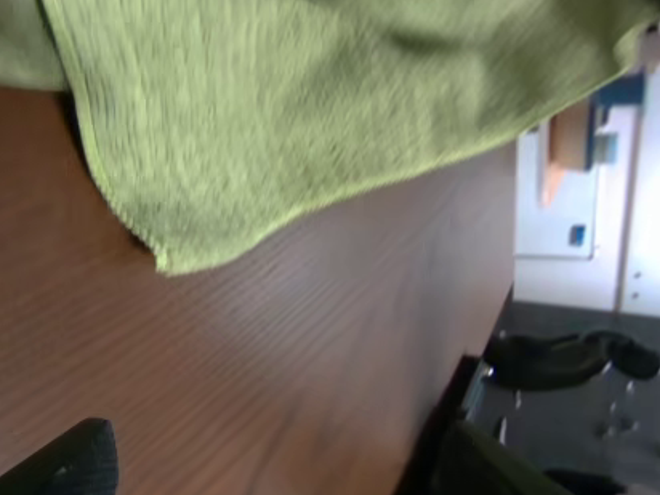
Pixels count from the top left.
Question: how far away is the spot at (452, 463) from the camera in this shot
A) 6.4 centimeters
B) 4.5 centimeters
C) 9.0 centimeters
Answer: C) 9.0 centimeters

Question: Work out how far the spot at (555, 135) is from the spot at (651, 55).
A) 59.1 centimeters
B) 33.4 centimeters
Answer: A) 59.1 centimeters

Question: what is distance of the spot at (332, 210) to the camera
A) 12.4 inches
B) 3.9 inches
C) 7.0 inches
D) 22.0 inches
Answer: A) 12.4 inches

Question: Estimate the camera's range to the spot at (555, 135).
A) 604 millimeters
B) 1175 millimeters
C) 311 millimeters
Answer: B) 1175 millimeters

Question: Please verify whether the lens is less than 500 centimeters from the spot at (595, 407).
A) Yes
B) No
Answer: A) Yes

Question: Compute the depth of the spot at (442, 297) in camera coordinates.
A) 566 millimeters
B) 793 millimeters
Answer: A) 566 millimeters

